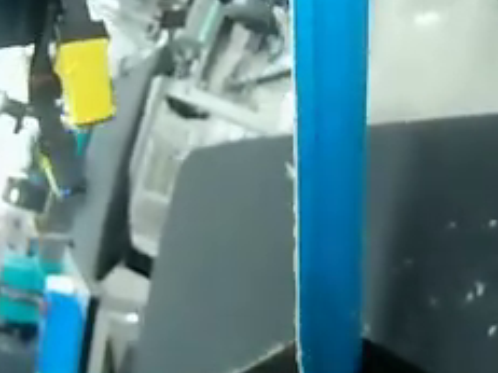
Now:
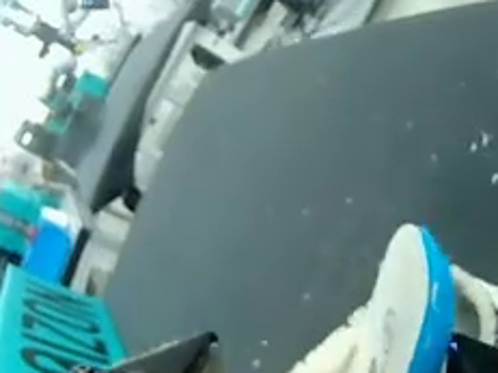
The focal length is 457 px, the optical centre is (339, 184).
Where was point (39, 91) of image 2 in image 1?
[21, 163]
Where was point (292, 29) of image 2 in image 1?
[258, 51]
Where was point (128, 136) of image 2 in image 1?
[118, 201]
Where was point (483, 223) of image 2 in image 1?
[485, 371]
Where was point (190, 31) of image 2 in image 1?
[160, 85]
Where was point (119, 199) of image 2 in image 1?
[121, 263]
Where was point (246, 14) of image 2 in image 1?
[209, 39]
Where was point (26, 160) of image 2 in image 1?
[17, 215]
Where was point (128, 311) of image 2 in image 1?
out of view
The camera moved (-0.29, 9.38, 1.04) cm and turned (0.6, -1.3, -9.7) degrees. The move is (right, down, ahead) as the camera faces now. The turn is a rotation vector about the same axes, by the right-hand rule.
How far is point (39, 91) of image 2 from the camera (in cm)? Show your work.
Same point in image 1: (21, 163)
Lens distortion: too large to triangulate
Estimated depth ≈ 150.6 cm
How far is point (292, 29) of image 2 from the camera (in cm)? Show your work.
Same point in image 1: (258, 51)
Lens distortion: too large to triangulate
Estimated depth ≈ 237.3 cm
